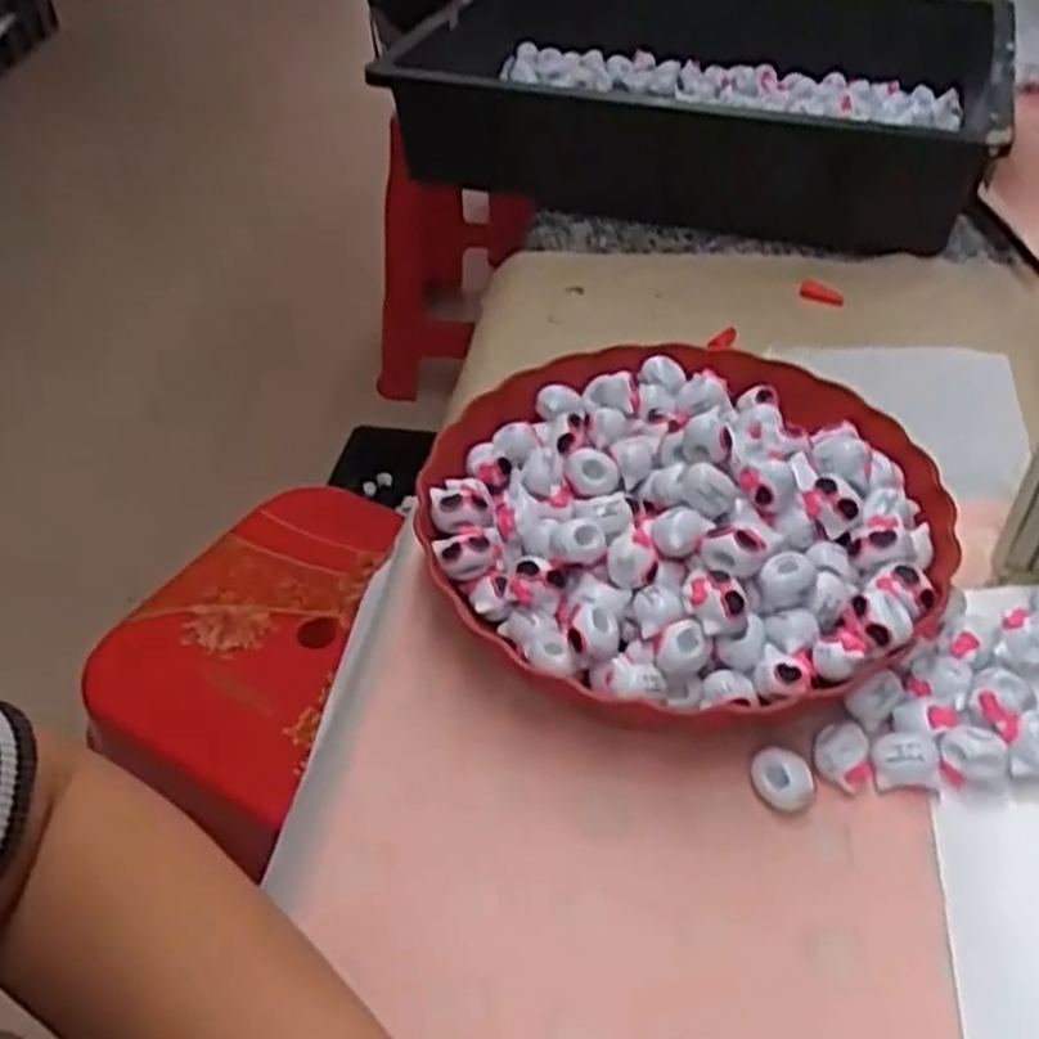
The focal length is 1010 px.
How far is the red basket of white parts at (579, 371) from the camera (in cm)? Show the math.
Edge pixels: (413, 532), (955, 532)
Actual size ~ 26.4 cm
Size in pixels = 955 - 413 = 542 px
Depth = focal length * actual size / size in pixels = 1010 * 26.4 / 542 = 49.2 cm
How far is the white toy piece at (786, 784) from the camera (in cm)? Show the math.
Edge pixels: (781, 748), (781, 813)
Actual size ~ 2.6 cm
Size in pixels = 813 - 748 = 65 px
Depth = focal length * actual size / size in pixels = 1010 * 2.6 / 65 = 40.4 cm
